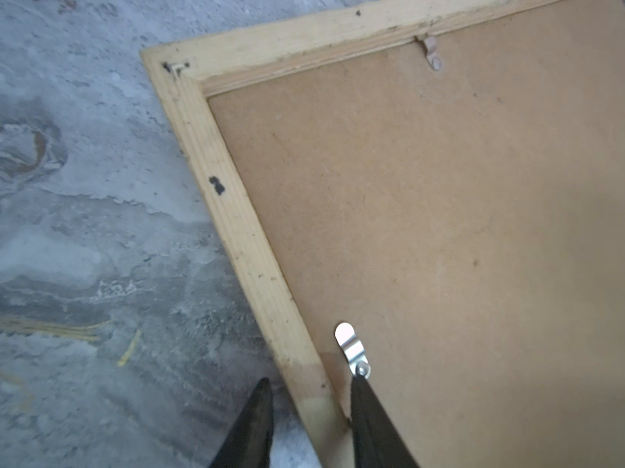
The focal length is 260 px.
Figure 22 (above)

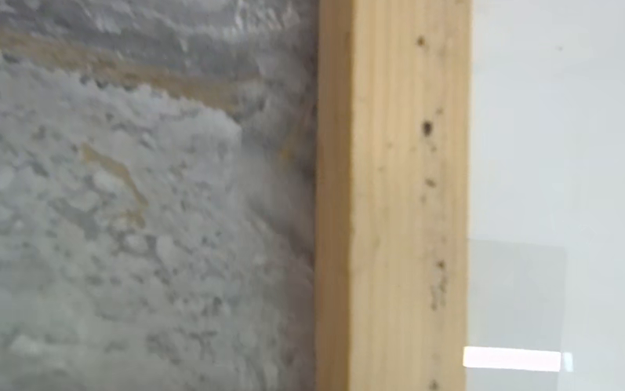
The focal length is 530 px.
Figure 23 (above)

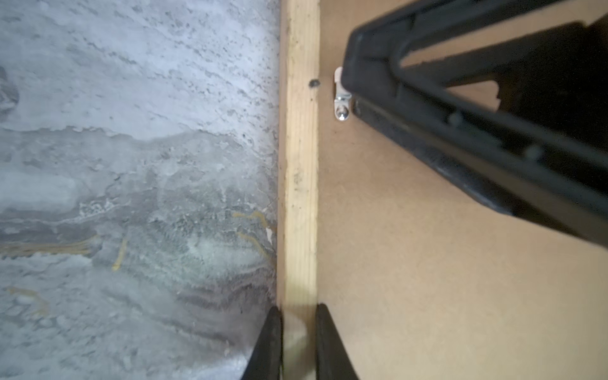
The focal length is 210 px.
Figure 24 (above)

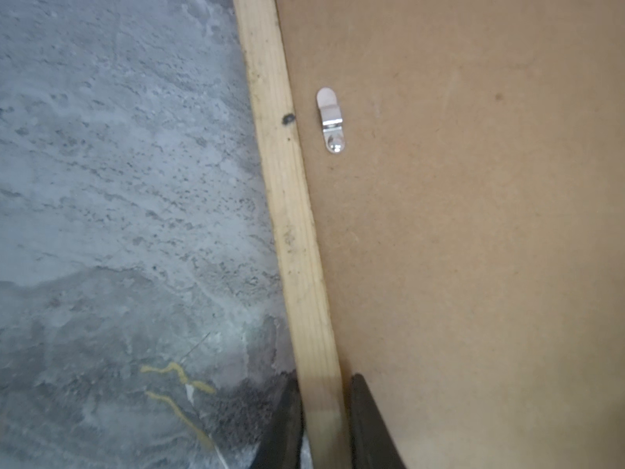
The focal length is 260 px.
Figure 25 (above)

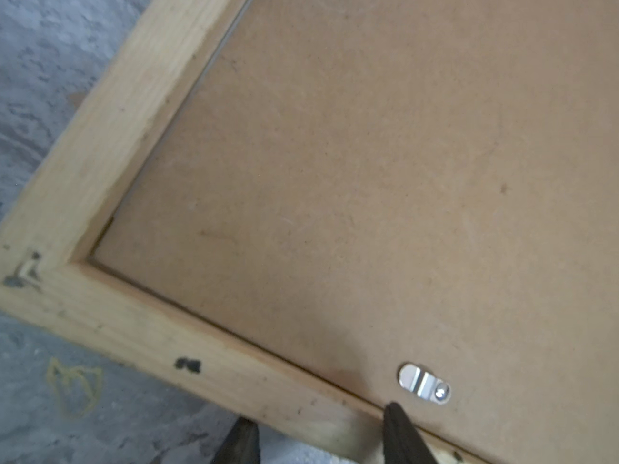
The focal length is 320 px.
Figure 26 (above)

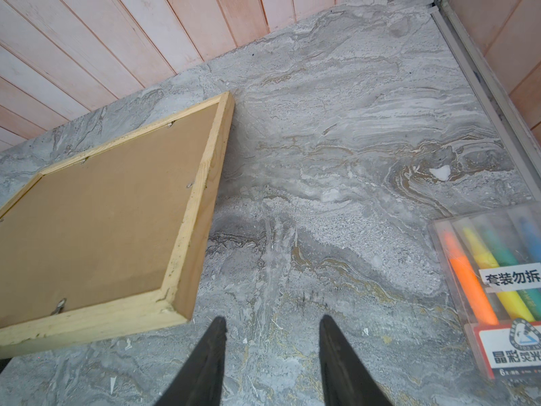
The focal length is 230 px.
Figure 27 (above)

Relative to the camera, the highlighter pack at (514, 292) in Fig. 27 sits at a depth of 0.211 metres.
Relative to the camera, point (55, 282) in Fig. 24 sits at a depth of 0.086 metres.
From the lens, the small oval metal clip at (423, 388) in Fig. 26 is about 0.111 metres away.
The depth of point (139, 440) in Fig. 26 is 0.095 metres.
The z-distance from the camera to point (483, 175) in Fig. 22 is 0.139 metres.
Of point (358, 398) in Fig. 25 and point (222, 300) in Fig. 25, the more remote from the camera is point (222, 300) in Fig. 25.
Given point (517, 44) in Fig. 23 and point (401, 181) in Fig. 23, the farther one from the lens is point (517, 44) in Fig. 23.
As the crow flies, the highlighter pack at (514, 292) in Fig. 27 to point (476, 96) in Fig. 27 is 0.217 metres.
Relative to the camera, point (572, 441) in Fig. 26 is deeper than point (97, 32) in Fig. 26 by 0.032 metres.
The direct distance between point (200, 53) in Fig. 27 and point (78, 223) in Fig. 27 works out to 0.342 metres.
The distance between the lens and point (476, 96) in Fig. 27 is 0.281 metres.
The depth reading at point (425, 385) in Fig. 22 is 0.111 metres.
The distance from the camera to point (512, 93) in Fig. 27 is 0.309 metres.
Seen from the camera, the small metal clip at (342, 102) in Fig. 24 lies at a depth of 0.107 metres.
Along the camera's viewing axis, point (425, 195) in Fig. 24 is 0.113 metres out.
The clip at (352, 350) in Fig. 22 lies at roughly 0.104 metres from the camera.
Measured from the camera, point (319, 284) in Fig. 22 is 0.105 metres away.
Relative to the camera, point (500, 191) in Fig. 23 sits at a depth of 0.108 metres.
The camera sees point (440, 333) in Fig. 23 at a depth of 0.088 metres.
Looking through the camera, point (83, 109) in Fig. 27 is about 0.503 metres away.
